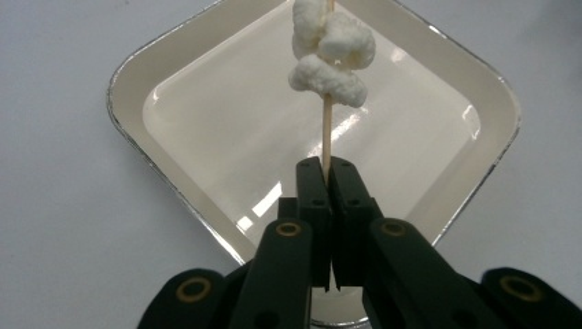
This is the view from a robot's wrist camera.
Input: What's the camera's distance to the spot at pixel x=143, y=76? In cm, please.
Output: 13.9 centimeters
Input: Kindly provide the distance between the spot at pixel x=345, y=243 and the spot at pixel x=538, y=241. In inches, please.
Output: 4.7 inches
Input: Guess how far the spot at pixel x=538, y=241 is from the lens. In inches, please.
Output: 5.3 inches
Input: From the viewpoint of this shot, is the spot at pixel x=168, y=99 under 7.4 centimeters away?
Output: no
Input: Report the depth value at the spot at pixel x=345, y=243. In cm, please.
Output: 7.5 centimeters
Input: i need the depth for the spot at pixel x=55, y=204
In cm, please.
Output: 12.5 centimeters
